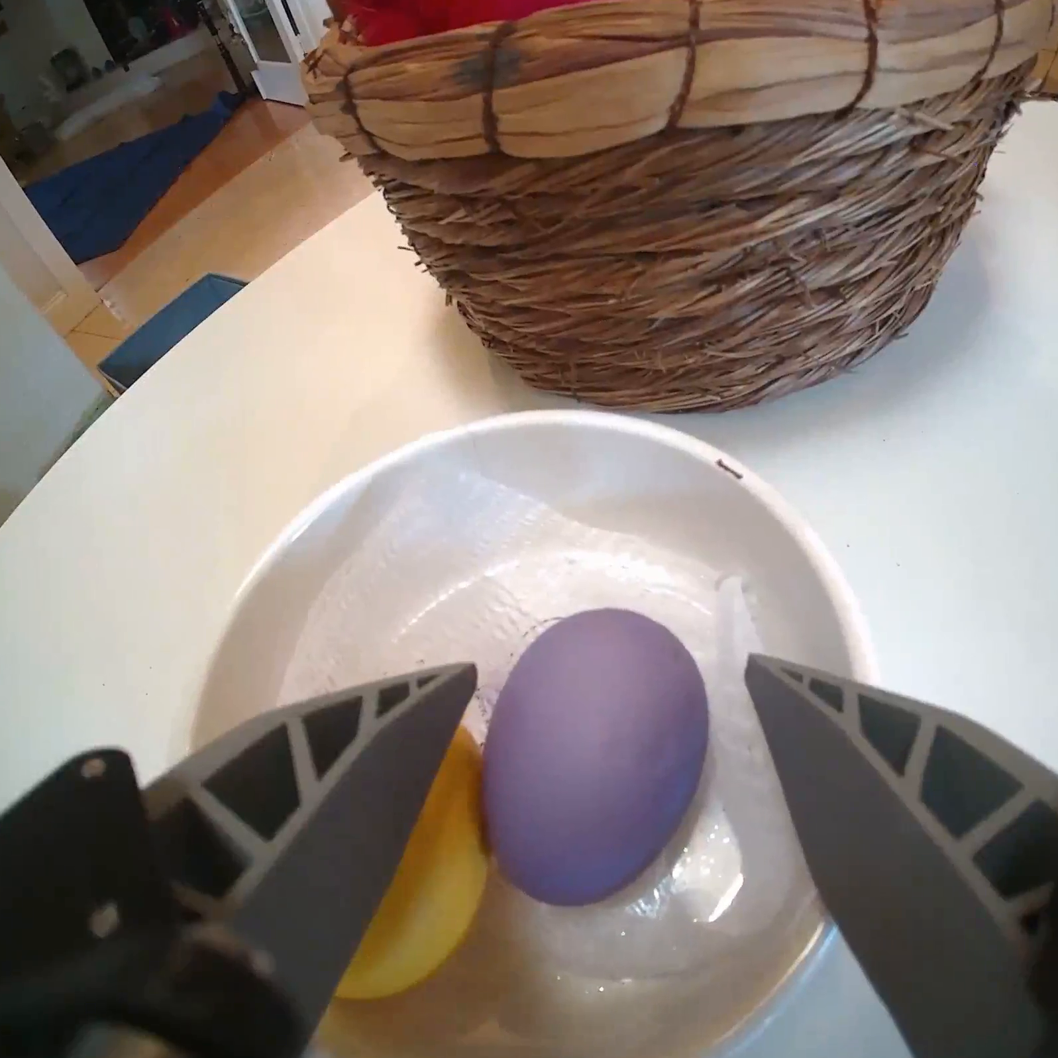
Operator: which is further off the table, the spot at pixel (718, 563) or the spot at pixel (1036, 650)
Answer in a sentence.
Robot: Of the spot at pixel (718, 563) and the spot at pixel (1036, 650), the spot at pixel (718, 563) is higher.
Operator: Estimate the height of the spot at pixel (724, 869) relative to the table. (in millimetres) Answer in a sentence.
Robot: Relative to the table, the height of the spot at pixel (724, 869) is 18 millimetres.
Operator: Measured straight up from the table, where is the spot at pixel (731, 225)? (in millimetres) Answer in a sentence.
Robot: Measured up from the table, the spot at pixel (731, 225) is at 78 millimetres.
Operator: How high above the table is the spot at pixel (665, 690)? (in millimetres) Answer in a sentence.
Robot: Measured up from the table, the spot at pixel (665, 690) is at 49 millimetres.
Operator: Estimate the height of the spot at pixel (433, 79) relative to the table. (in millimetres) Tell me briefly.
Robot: The spot at pixel (433, 79) is 121 millimetres above the table.
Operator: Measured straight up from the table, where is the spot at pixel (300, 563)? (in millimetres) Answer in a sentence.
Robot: Relative to the table, the height of the spot at pixel (300, 563) is 48 millimetres.
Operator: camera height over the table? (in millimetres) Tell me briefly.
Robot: The camera is 164 millimetres above the table.
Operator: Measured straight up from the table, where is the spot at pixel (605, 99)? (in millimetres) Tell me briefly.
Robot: The spot at pixel (605, 99) is 115 millimetres above the table.
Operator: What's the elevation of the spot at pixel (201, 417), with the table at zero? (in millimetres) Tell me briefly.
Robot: The spot at pixel (201, 417) is 0 millimetres above the table.
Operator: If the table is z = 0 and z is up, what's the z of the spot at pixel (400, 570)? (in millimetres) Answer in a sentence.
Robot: Relative to the table, the height of the spot at pixel (400, 570) is 30 millimetres.
